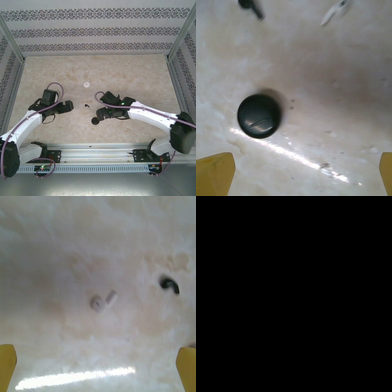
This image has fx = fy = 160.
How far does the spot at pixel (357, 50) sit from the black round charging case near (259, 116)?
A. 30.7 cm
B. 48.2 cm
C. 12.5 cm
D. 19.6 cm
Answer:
C
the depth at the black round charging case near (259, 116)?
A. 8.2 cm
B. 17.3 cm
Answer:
B
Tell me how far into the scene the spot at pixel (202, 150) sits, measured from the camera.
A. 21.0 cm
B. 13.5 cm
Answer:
A
